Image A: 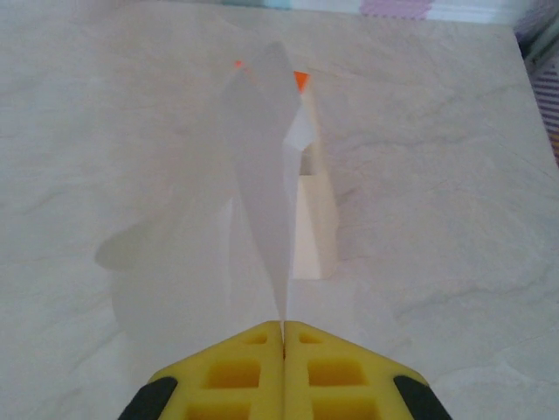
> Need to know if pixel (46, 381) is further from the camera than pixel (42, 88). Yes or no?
No
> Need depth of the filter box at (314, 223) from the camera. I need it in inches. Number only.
13.2
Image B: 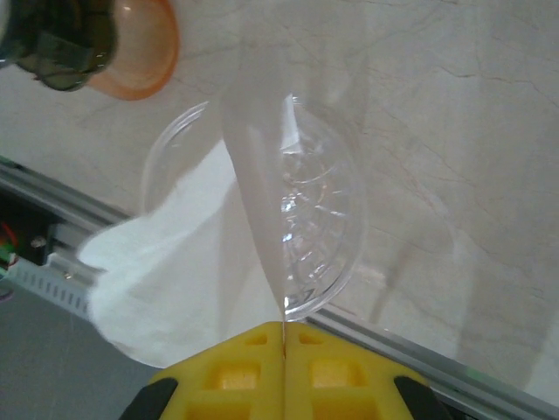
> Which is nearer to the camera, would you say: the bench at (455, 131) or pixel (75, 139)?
bench at (455, 131)
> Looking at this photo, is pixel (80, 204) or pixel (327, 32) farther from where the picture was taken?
pixel (80, 204)
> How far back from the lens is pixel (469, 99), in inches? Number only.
10.7
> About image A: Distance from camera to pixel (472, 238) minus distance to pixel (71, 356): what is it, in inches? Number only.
2.7
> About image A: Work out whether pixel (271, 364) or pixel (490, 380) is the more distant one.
pixel (490, 380)
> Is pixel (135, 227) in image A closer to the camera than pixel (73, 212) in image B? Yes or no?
Yes
